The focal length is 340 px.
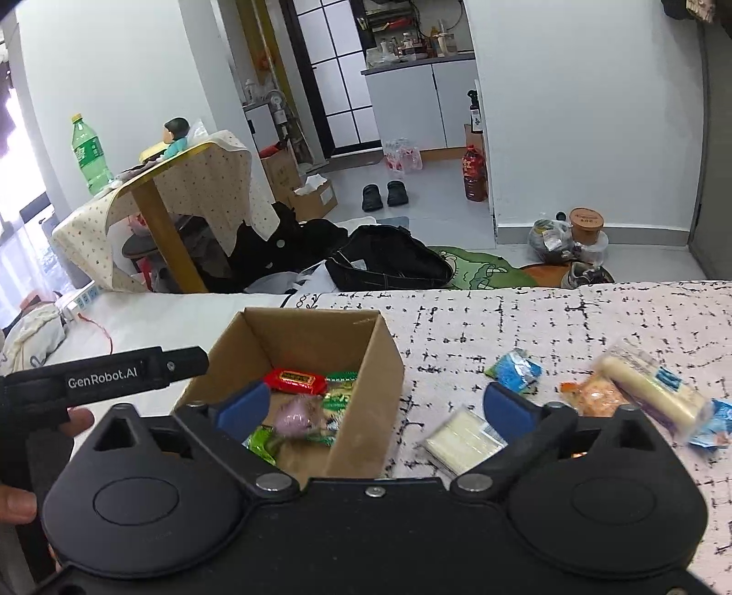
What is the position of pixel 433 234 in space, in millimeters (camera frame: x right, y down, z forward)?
(266, -300, 1507)

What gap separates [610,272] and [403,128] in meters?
1.79

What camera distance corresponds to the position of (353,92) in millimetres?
2595

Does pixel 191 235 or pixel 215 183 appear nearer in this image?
pixel 215 183

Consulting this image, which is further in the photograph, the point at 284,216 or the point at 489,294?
the point at 284,216

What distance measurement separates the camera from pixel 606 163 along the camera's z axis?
1003mm

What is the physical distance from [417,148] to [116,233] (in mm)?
1883

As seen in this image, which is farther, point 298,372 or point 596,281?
point 596,281

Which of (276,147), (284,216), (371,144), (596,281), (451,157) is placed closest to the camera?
(596,281)

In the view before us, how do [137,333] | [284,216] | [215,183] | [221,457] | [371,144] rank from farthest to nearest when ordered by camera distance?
[371,144], [284,216], [215,183], [137,333], [221,457]

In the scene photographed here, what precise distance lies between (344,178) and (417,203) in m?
0.92

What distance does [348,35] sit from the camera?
2.25 metres

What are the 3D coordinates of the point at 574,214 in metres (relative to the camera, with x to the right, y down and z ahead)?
(0.734, -0.317, 1.075)

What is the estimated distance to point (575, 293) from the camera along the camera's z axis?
0.36m

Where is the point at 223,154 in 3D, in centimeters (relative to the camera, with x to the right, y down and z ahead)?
(-48.5, -47.0, 94.8)

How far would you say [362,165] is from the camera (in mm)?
2637

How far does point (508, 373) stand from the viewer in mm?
294

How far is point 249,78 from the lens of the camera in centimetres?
243.9

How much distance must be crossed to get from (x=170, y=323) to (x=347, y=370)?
40.6cm

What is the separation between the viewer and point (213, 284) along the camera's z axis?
138.2 centimetres

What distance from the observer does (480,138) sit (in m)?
1.46

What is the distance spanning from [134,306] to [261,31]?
295.9 centimetres

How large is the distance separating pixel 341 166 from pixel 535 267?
6.863 feet
